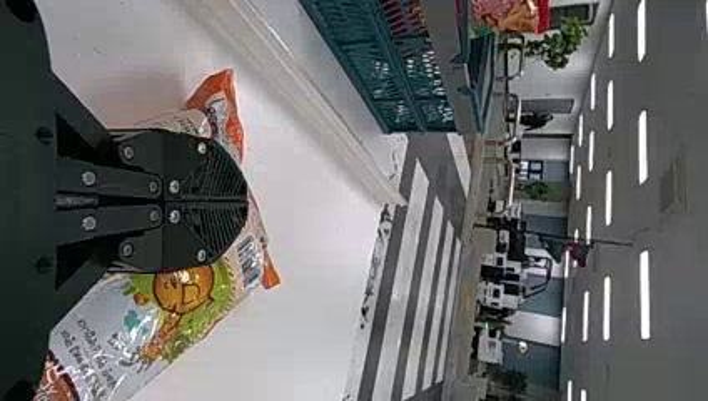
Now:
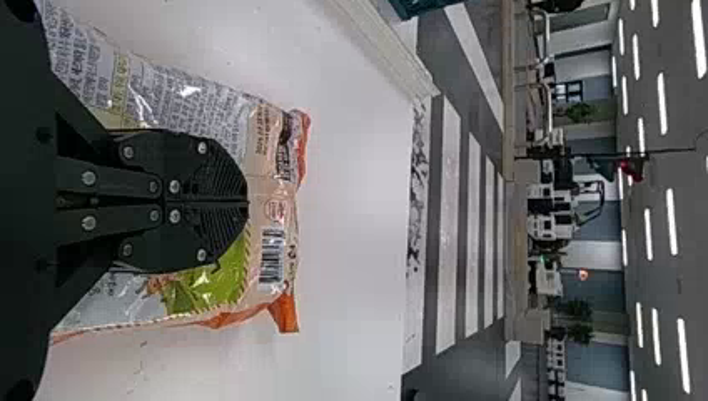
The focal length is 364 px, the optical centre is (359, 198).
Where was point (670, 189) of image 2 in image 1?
[608, 278]
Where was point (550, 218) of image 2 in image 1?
[499, 286]
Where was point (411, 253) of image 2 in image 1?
[361, 309]
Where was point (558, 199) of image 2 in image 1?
[509, 269]
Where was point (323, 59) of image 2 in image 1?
[304, 177]
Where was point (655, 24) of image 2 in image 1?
[609, 127]
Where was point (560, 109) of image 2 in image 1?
[521, 184]
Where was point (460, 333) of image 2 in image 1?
[396, 395]
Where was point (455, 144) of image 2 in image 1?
[420, 205]
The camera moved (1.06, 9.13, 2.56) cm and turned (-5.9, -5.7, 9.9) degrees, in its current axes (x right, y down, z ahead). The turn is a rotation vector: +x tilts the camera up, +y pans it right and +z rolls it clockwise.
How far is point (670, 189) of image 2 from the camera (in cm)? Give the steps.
Match in image 1: (608, 278)
Lens distortion: small
Without the rotation = (608, 278) rotated by (5.9, 5.7, -9.9) degrees = (669, 194)
Shift in y = 194 - 189 = 5 px, too small to triangulate
Depth by eye ≈ 697.2 cm
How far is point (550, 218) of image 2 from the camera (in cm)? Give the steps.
Match in image 1: (499, 286)
Lens distortion: small
Without the rotation = (499, 286) rotated by (5.9, 5.7, -9.9) degrees = (550, 221)
Shift in y = 221 - 218 = 3 px, too small to triangulate
Depth by eye ≈ 834.8 cm
